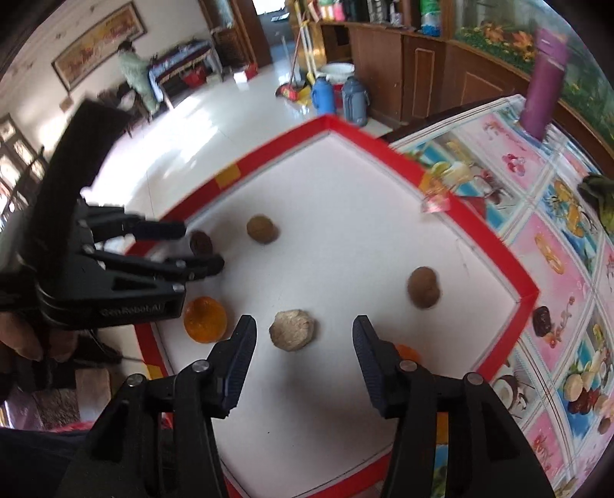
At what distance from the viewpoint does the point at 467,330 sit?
13.3 cm

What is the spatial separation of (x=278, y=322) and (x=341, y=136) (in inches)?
7.79

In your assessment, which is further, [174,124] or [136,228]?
[174,124]

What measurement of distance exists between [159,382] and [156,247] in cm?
18.1

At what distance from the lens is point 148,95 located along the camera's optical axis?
2155 mm

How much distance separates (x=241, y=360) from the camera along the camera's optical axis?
0.090 metres

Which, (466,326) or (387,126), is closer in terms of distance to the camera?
(466,326)

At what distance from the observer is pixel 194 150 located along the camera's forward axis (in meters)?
1.683

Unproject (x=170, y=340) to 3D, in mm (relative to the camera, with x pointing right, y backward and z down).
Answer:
(-111, -166, 68)

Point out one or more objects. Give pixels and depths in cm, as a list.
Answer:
- pale fruit [292, 334]: 13.5 cm
- orange [205, 319]: 14.2 cm

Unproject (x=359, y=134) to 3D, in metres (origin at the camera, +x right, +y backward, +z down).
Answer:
(0.054, -0.203, -0.121)

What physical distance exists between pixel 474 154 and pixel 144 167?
99.42 inches

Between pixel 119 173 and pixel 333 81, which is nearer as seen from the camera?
pixel 333 81

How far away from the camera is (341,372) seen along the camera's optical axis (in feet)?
0.449

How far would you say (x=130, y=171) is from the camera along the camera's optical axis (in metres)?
1.880

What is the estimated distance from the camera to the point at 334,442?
4.59 inches

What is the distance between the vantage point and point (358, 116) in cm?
134.1

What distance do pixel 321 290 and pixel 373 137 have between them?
0.147 m
